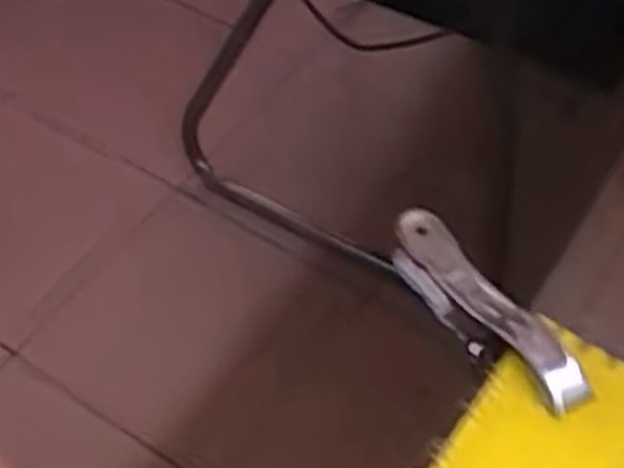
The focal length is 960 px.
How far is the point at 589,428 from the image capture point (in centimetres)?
35.1

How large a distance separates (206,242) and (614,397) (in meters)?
0.98

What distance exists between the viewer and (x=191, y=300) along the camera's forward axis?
1305mm

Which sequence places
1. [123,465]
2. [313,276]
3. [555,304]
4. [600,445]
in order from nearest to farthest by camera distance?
[600,445], [555,304], [123,465], [313,276]

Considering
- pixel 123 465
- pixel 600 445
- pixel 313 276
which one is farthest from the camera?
pixel 313 276

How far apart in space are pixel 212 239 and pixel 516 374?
96.9 centimetres

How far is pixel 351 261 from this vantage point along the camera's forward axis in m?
1.26

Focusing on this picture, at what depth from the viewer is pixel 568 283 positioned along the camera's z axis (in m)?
0.41

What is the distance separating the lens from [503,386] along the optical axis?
0.36 metres

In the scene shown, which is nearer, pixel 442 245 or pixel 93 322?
pixel 442 245

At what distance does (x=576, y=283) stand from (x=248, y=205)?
0.93m

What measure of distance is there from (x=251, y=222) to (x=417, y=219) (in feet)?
2.89

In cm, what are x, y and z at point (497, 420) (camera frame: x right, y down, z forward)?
(6.8, 6.8, 35.5)

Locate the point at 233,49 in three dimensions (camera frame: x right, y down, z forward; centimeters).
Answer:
(-9.5, -22.4, 116.0)

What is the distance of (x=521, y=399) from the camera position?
0.36 meters

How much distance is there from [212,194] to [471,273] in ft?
3.07

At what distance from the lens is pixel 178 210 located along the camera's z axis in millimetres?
1336

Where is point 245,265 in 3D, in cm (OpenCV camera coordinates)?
(-8.9, 4.2, 128.6)

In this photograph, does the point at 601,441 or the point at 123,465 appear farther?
the point at 123,465

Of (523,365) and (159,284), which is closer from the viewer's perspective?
(523,365)

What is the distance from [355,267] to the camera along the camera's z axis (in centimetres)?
124.8

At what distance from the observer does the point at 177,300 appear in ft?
4.30

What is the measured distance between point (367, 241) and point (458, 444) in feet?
3.13
